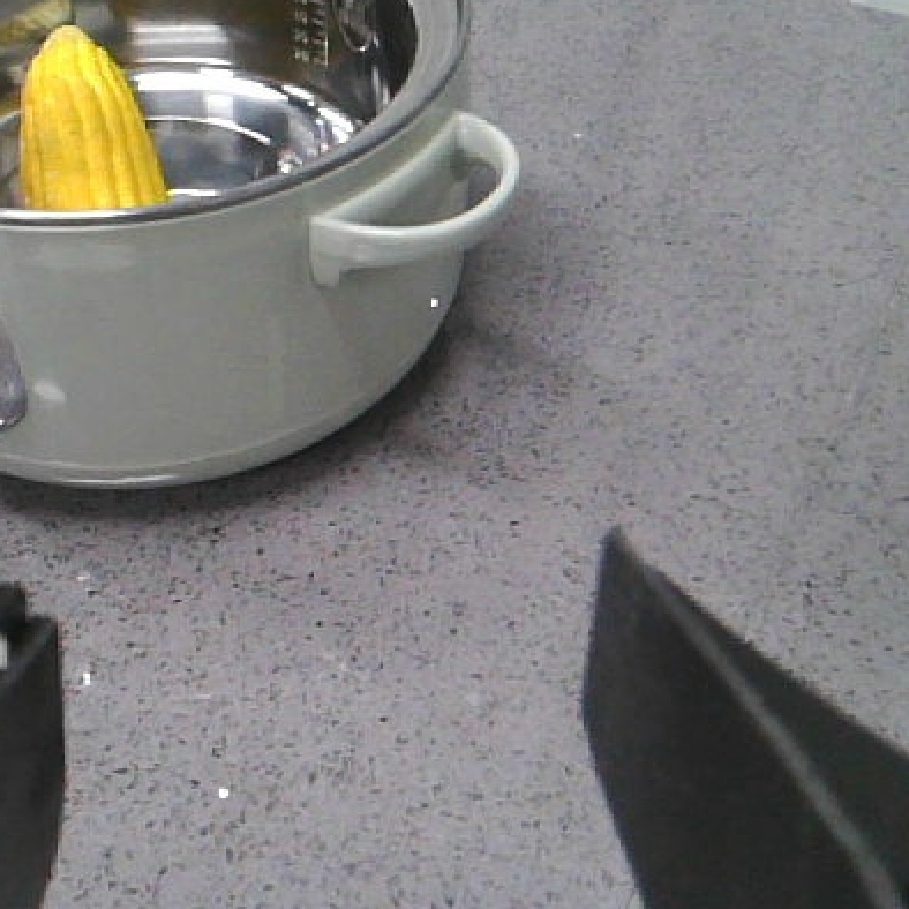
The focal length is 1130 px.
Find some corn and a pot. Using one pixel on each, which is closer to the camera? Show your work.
Corn: at (88, 155), depth ≈ 39.5 cm
Pot: at (192, 337), depth ≈ 33.4 cm
Comparison: 33.4 < 39.5
Closer: pot
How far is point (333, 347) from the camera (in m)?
0.361
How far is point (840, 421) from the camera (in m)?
0.424
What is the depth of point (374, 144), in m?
0.329
